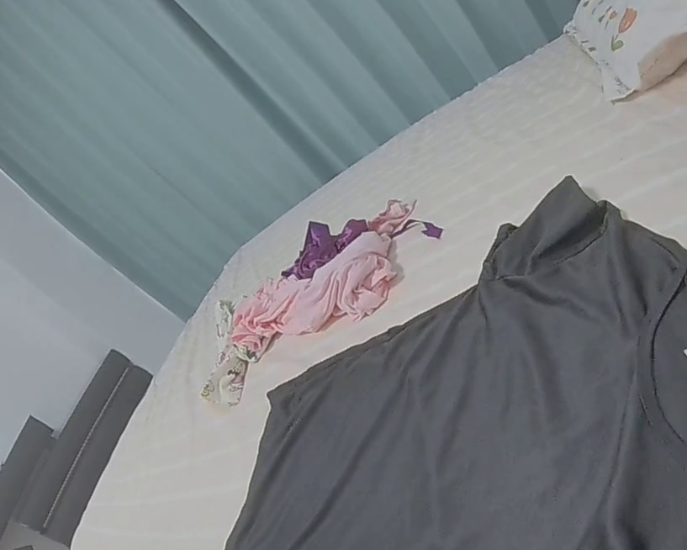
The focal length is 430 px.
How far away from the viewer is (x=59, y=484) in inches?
86.89

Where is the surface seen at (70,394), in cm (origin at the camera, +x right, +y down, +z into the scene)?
(-175.2, 65.4, 255.8)

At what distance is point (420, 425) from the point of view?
0.403m

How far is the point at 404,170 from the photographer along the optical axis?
1101 millimetres

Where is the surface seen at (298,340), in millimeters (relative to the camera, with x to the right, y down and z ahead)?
(-84, 115, 799)

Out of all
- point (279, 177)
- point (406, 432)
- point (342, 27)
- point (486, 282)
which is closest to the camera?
point (406, 432)

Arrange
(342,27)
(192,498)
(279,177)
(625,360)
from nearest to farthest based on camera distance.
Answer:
(625,360)
(192,498)
(342,27)
(279,177)

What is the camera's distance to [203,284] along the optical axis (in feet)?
9.105

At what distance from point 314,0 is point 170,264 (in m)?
1.758

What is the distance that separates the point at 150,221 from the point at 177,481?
80.70 inches

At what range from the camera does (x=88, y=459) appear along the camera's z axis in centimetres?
235.8

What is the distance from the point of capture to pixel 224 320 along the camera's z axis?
39.36 inches

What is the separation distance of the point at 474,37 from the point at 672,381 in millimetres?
1586

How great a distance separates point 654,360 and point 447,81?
5.218ft

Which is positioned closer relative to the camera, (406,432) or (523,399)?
(523,399)

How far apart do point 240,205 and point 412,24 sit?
1186 mm

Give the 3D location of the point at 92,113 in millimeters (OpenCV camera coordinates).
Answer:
(-1287, -842, 2151)

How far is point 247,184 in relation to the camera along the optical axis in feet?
7.141

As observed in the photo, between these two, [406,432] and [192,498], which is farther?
[192,498]

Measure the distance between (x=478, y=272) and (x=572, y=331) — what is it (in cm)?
19.1

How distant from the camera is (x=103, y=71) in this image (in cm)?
197.9

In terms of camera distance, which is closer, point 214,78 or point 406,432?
point 406,432

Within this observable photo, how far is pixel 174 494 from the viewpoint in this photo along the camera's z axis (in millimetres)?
764
